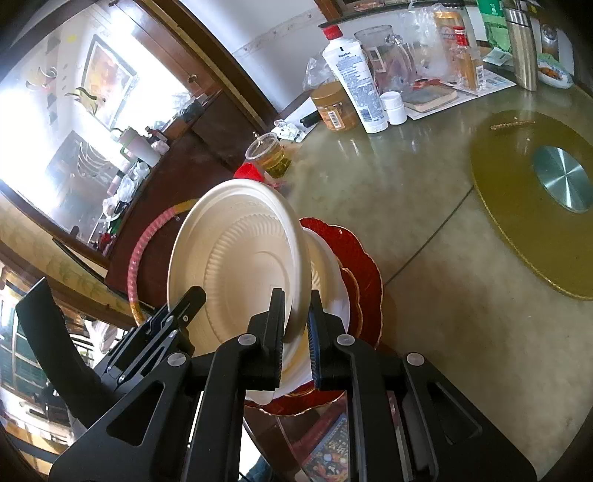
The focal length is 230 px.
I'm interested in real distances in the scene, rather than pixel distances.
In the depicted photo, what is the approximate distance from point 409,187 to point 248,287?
0.24 meters

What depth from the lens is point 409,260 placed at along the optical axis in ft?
0.78

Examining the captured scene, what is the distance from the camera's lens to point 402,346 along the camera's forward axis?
0.644ft

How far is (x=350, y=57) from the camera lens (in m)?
0.23

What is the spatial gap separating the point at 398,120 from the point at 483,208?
0.20 metres

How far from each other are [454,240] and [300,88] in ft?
5.65

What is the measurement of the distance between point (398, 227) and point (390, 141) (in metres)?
0.17

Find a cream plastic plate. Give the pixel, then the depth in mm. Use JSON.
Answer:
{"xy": [237, 259], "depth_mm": 200}

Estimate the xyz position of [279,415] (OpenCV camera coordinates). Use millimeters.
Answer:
(-11, 143, 148)

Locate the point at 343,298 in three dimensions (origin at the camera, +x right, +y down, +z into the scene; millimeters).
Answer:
(35, 39, 152)

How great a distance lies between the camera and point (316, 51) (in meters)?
1.15

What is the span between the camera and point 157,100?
1.12 meters

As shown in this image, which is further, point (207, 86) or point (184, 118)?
point (207, 86)

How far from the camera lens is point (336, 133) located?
16.34 inches

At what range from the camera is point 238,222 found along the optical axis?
0.19 metres

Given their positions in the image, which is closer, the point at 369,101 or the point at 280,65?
the point at 369,101

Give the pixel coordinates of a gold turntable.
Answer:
(519,222)

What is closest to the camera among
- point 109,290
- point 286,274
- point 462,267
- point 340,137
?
point 286,274

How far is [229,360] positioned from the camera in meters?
0.07
